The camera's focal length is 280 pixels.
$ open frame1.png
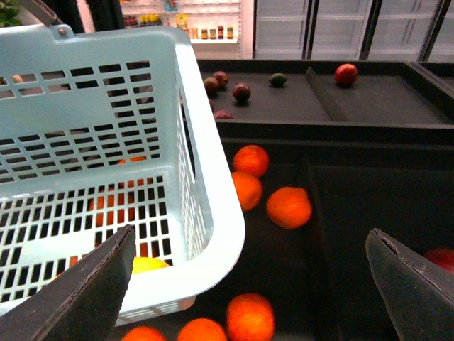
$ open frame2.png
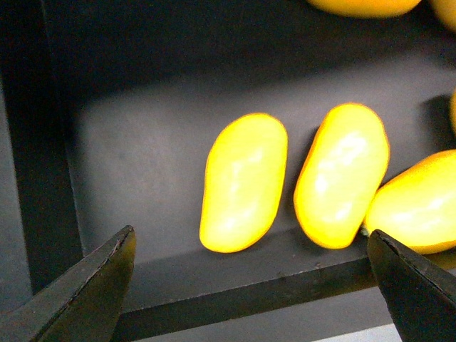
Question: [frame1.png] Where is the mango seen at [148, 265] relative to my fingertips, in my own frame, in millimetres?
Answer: Left 90 mm, then down 158 mm, then forward 129 mm

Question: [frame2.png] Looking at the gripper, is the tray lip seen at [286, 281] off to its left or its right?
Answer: Right

